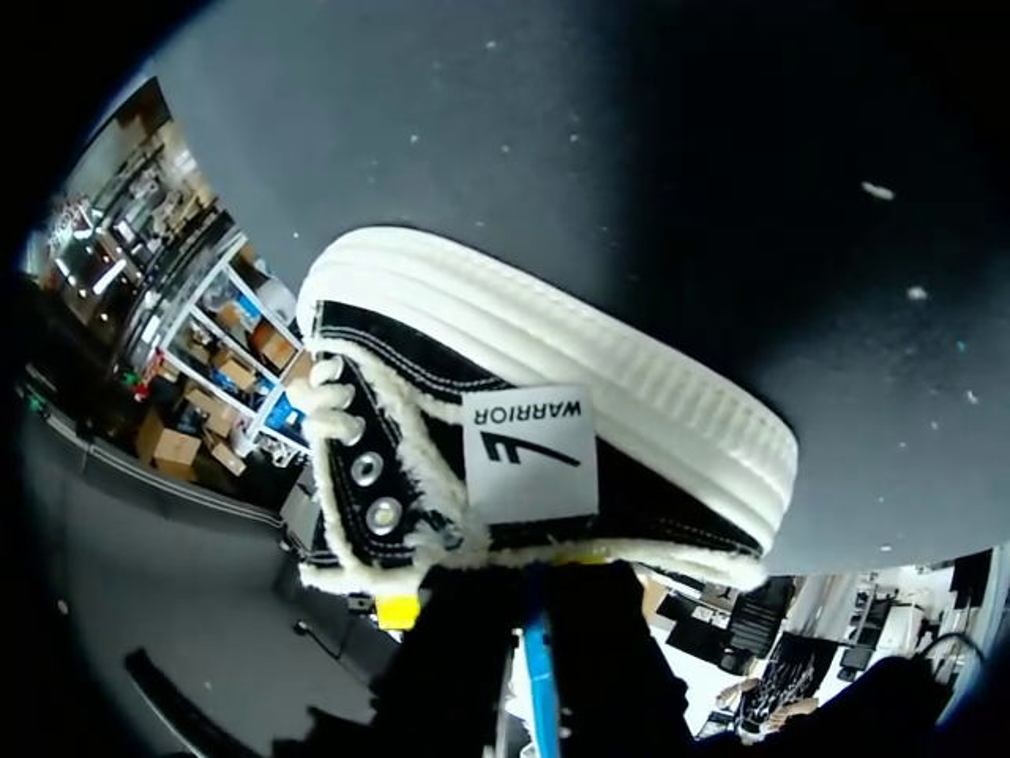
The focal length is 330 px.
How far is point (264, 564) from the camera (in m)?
2.72
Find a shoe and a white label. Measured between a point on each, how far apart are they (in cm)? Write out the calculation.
Shoe: at (415, 322), depth ≈ 10.2 cm
White label: at (527, 438), depth ≈ 8.7 cm
Gap in the image plane ≈ 5.1 cm
Depth gap = 10.2 - 8.7 = 1.5 cm
Straight-line distance = √(gap in the image plane² + depth gap²) = √(5.1² + 1.5²) = 5.3 cm
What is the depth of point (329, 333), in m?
0.12
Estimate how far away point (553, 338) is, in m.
0.10
